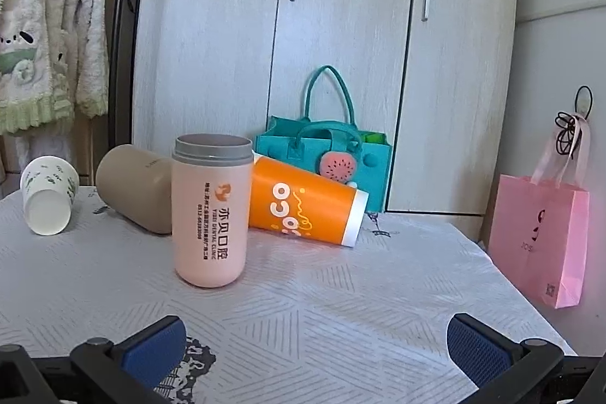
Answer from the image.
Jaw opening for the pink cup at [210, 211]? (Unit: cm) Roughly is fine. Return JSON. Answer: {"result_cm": 6}
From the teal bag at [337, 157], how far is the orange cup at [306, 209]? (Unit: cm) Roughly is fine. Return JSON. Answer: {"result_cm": 45}
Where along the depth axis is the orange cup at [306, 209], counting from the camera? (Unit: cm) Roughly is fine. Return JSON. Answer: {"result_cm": 39}
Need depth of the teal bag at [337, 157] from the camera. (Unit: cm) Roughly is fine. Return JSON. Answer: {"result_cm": 83}
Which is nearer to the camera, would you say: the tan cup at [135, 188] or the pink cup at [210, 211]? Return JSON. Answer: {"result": "pink cup"}
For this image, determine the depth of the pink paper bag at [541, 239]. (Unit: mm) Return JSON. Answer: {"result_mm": 818}
